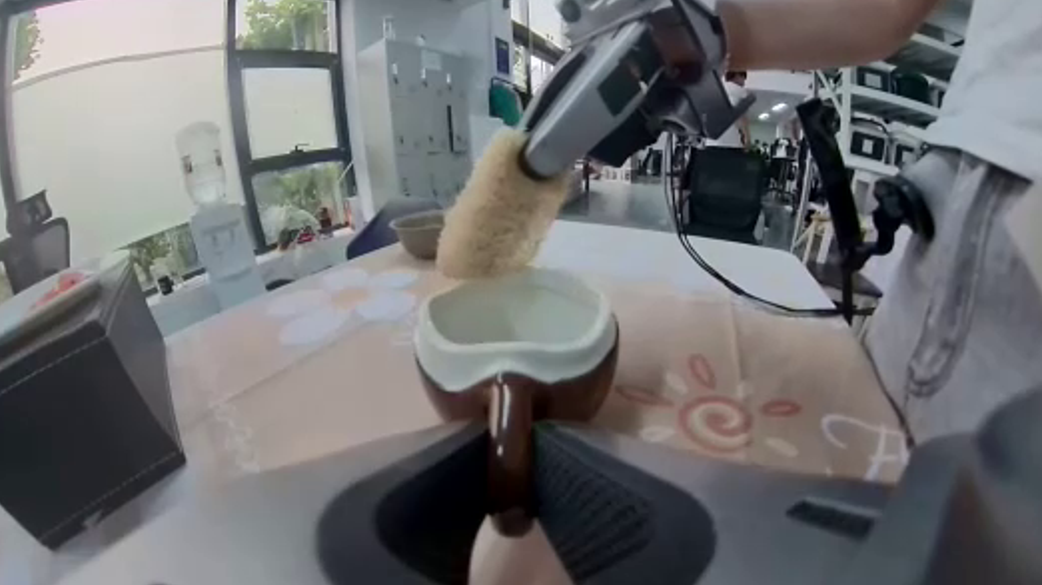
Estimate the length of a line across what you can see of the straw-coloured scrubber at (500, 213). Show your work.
Real span ≈ 5.5 cm
Edge pixels: (461, 190), (543, 239)
Span in the image = √((543 - 461)² + (239 - 190)²) = 96 px
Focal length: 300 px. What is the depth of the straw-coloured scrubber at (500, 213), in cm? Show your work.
Distance from the camera = focal length × real span / span in the image = 300 × 5.5 / 96 = 17.2 cm
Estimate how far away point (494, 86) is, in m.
2.92
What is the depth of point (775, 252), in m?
0.37
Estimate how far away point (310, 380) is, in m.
0.18
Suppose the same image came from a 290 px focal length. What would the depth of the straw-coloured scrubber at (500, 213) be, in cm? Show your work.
Distance from the camera = focal length × real span / span in the image = 290 × 5.5 / 96 = 16.6 cm
